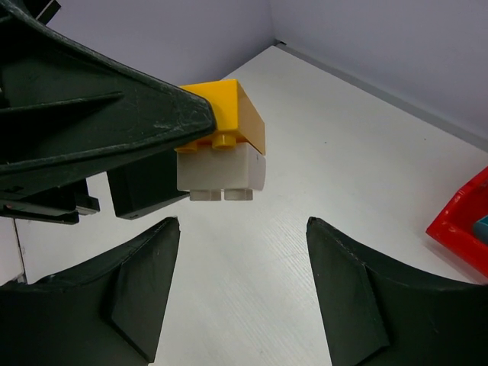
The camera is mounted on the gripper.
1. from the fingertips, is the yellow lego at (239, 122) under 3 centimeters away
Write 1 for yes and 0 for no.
0
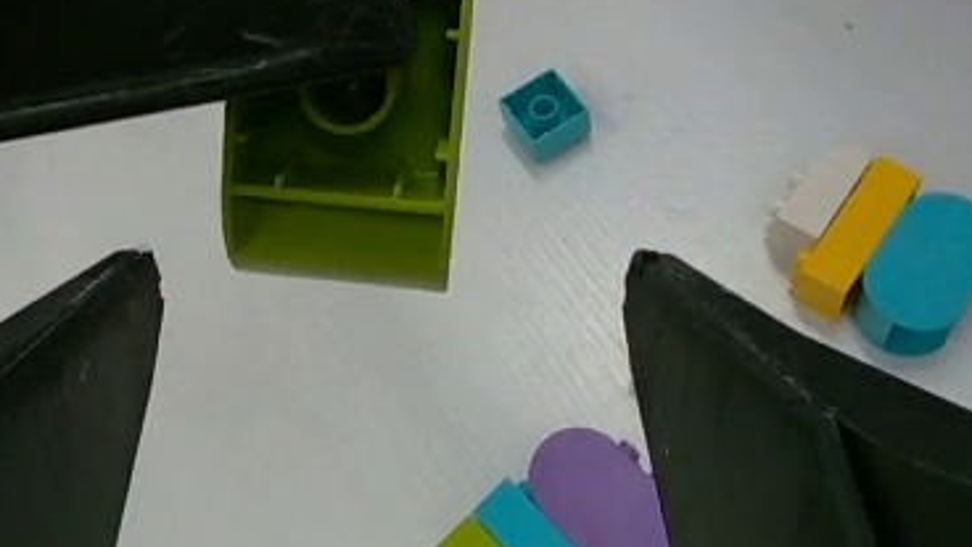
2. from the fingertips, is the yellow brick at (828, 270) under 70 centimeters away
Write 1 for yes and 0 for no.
1
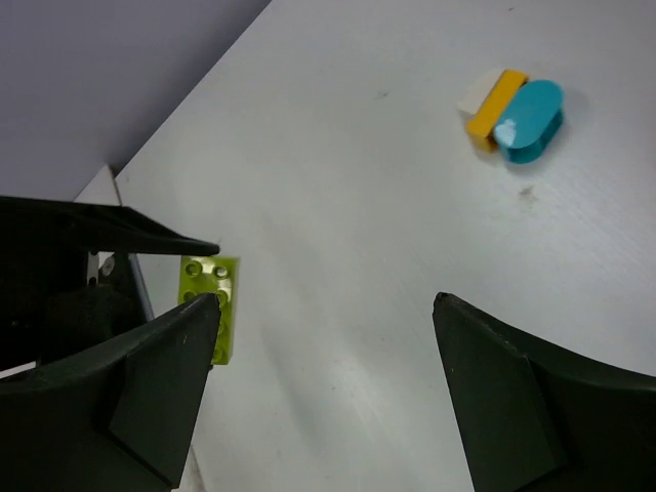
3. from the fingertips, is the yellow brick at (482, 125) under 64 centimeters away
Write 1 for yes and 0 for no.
1
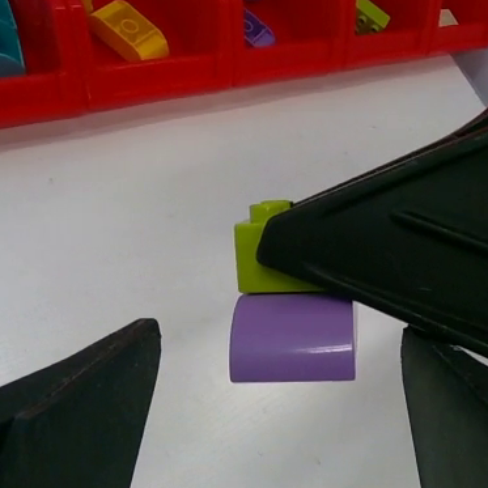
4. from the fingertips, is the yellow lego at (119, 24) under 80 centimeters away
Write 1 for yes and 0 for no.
1
